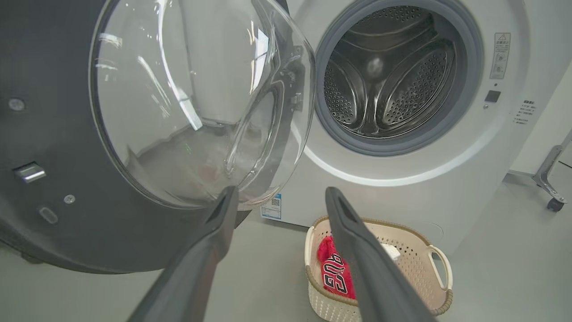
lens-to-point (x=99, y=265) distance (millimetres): 188
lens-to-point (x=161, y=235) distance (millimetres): 242
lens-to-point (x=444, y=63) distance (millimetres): 427
